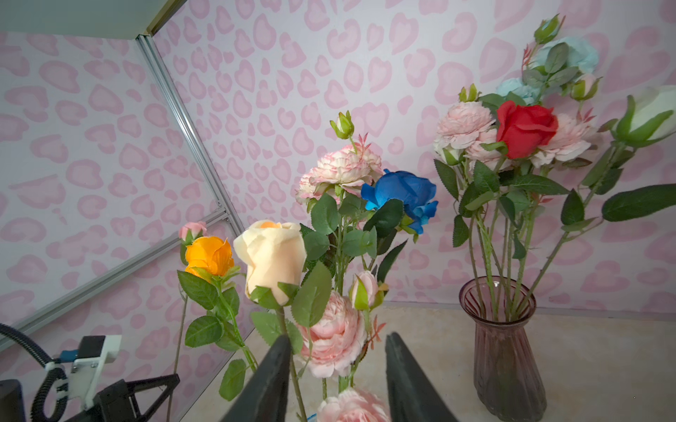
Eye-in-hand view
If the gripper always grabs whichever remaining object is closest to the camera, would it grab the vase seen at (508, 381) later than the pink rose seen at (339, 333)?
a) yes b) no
a) yes
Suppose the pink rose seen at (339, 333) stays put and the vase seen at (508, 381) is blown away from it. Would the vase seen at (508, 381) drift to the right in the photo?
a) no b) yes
b) yes
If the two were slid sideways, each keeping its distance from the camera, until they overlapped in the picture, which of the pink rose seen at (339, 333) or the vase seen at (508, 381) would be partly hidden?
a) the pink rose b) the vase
b) the vase
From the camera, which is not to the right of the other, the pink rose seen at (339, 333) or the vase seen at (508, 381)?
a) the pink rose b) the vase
a) the pink rose
